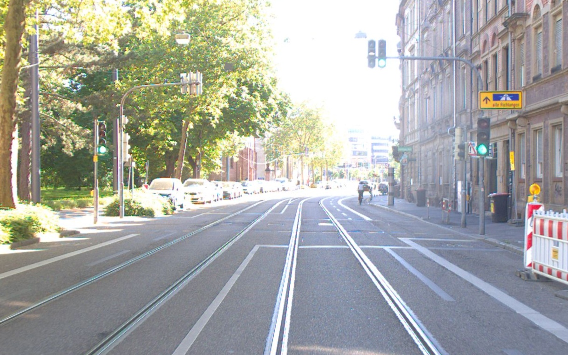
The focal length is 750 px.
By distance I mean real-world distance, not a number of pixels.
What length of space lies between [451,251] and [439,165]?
27.7 metres

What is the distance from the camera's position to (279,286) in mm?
11102

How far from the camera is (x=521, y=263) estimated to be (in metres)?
14.4

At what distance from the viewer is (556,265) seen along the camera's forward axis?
36.8 ft

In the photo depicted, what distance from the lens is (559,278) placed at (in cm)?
1097

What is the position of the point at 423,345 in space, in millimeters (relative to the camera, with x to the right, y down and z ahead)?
(1333, 1530, 7112)

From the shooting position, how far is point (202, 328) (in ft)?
26.0

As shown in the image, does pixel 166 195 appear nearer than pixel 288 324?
No

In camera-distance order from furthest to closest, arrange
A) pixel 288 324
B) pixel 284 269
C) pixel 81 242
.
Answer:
pixel 81 242 → pixel 284 269 → pixel 288 324

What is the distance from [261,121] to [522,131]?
40.8m

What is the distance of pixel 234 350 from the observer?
6.99 meters

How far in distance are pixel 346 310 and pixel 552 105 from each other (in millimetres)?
16525

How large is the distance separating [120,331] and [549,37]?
1967 cm

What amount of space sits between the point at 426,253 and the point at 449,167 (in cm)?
2599

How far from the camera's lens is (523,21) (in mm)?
26326

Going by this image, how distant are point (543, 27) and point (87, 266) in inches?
675

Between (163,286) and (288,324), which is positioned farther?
(163,286)

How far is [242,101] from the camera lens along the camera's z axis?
62.9m

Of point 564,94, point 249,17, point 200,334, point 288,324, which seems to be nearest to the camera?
point 200,334

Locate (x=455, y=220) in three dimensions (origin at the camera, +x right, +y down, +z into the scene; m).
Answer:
(6.94, 1.65, 30.13)

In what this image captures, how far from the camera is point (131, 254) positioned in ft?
53.0

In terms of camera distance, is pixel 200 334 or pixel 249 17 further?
pixel 249 17

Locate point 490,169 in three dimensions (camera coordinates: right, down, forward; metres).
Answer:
(9.12, -0.34, 32.76)
